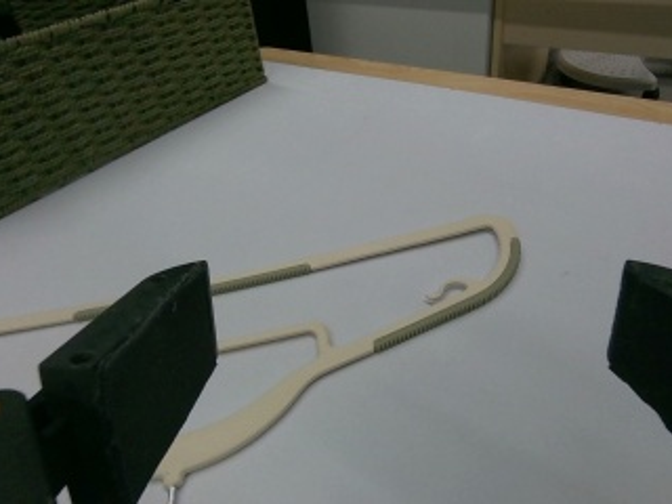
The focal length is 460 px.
- Tell me the distance from the viewpoint to the spot at 351,139.
A) 42 cm
B) 306 cm
C) 158 cm
D) 82 cm
- A
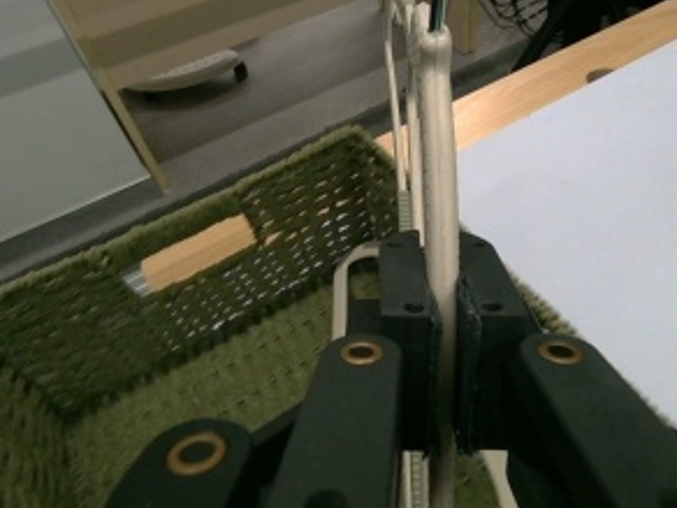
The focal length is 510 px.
- Tell me the distance from the viewpoint to the spot at 583,5.
A) 34 cm
B) 287 cm
C) 70 cm
D) 142 cm
- D
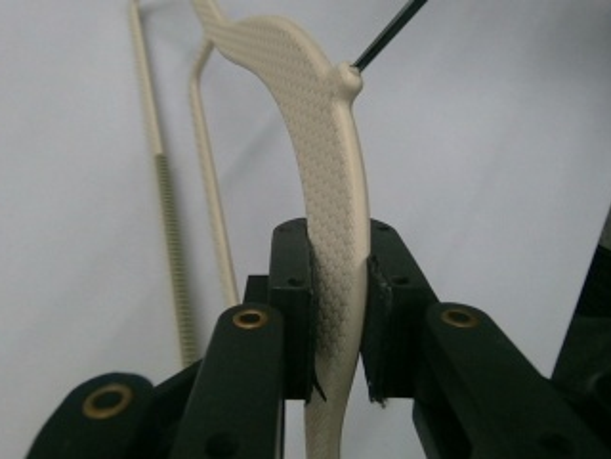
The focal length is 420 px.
- Tell me the distance from the viewpoint to the spot at 21,106.
A) 23 cm
B) 46 cm
- A
